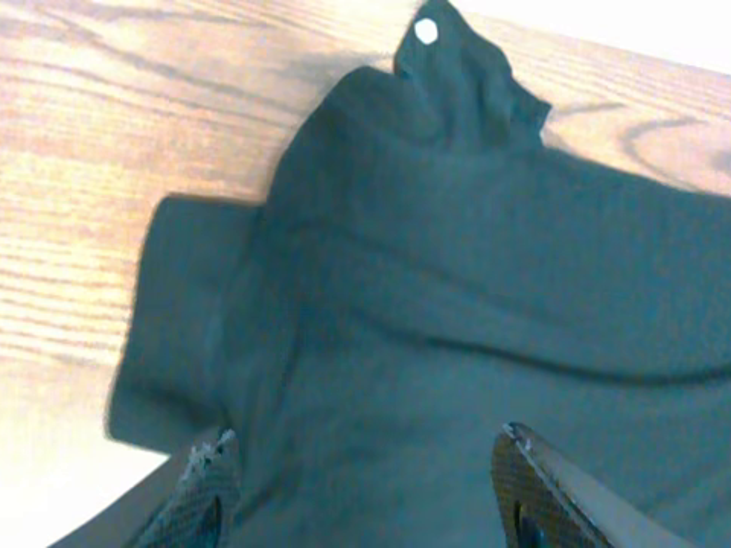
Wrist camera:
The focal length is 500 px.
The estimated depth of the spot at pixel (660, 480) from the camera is 15 inches.
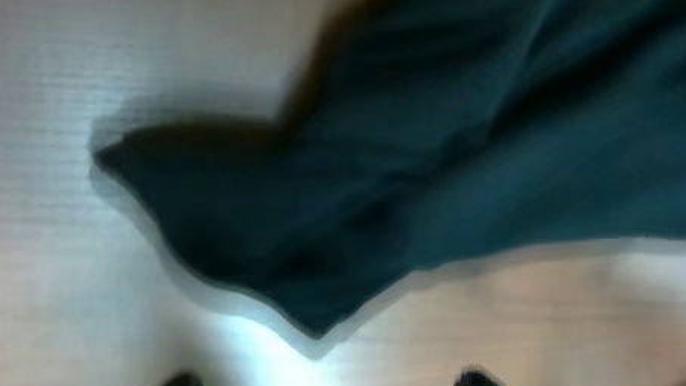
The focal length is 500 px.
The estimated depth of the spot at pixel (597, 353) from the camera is 14 inches.
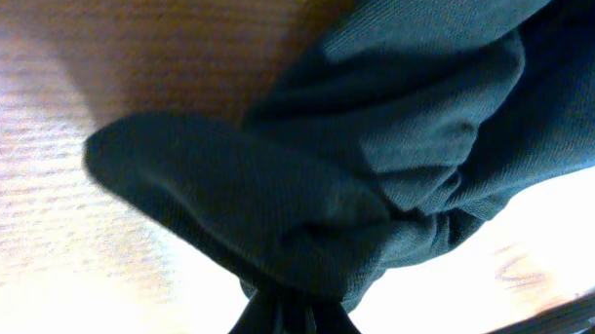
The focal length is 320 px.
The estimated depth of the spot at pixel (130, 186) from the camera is 3 inches.
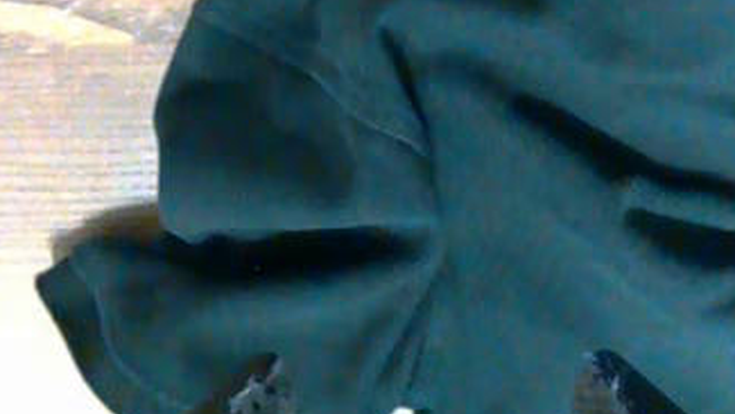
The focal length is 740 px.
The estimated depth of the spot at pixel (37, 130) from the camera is 10 inches.
